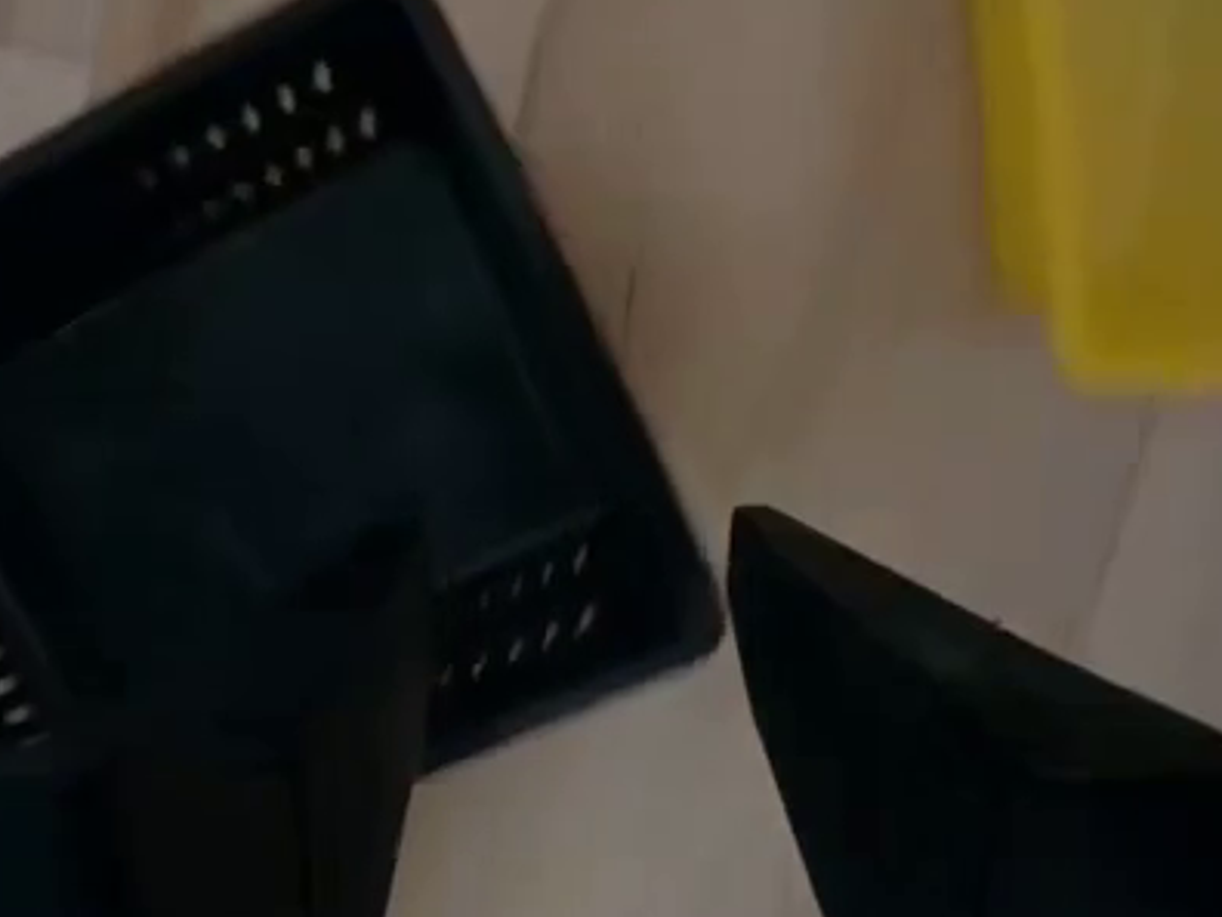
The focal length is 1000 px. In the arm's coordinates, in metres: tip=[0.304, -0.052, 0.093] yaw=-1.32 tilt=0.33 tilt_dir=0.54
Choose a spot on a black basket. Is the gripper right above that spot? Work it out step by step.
Black basket: at (162, 409)
Going straight down, the gripper lands at: (602, 464)
Error right in the picture ≈ -0.096 m
Error up in the picture ≈ 0.011 m
Picture right, in the arm's axes = (cos(yaw), sin(yaw)) = (cos(-1.32), sin(-1.32)) = (0.248, -0.969)
Picture up, in the arm's axes = (-sin(yaw), cos(yaw)) = (0.969, 0.248)
Move = error right · picture right + error up · picture up = -0.096 · (0.248, -0.969) + 0.011 · (0.969, 0.248) = (-0.013, 0.096) m
New position = tip + move = (0.304, -0.052) + (-0.013, 0.096) = (0.291, 0.044) m
Distance to move = √((-0.013)² + 0.096²) = 0.097 m
Lined up (within 0.02 m)? 0.097 ≥ 0.02, so no
